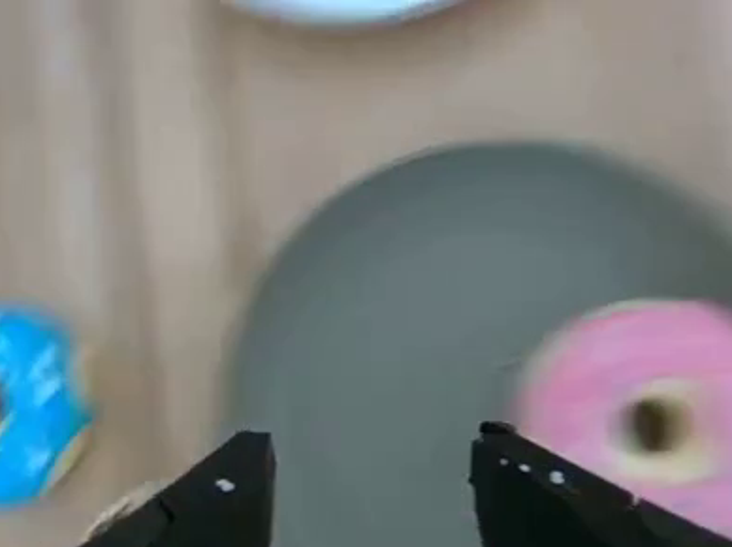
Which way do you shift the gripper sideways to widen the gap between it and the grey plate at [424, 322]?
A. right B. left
B
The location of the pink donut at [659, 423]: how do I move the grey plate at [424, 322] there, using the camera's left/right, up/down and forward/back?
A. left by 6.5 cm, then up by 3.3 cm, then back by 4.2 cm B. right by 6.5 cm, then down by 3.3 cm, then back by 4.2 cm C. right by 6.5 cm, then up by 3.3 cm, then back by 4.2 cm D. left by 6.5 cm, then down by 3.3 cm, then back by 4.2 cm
B
